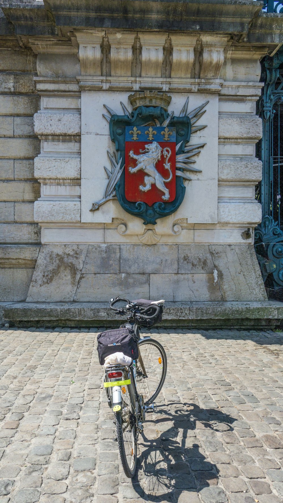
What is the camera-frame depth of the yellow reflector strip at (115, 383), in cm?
248.6
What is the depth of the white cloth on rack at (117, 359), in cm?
252.7
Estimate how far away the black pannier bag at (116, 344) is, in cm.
263.7
